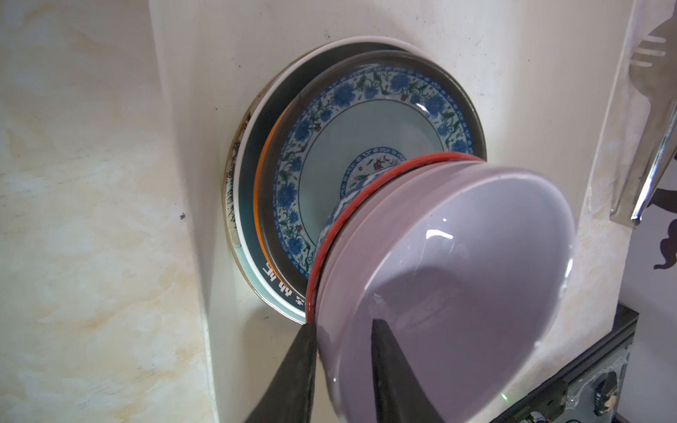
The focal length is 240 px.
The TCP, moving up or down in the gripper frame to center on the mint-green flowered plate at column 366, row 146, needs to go 5 cm up.
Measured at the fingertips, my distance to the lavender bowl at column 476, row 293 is 9 cm.
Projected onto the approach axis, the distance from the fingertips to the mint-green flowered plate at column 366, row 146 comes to 9 cm.
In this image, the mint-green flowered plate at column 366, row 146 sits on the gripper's right.
